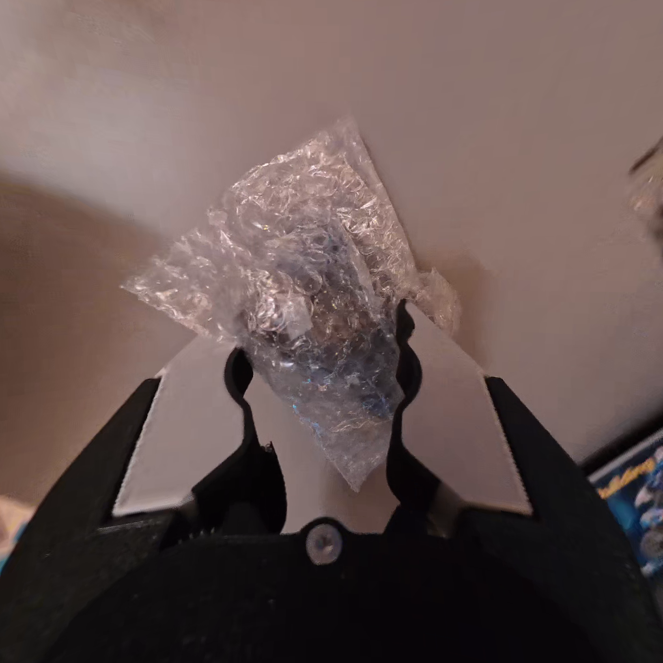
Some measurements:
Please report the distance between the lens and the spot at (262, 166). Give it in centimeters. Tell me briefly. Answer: 16.5 cm or so.
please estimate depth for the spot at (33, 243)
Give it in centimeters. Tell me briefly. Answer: About 16.0 cm from the camera.
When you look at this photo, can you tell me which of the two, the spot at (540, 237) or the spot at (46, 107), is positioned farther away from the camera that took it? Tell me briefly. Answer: Probably the spot at (540, 237).
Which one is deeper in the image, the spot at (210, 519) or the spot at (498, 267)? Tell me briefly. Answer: The spot at (498, 267) is the more distant one.
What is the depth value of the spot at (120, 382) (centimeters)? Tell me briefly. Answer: It's about 18.6 cm away.
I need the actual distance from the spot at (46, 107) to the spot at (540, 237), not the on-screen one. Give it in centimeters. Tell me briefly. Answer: Approximately 26.4 cm.
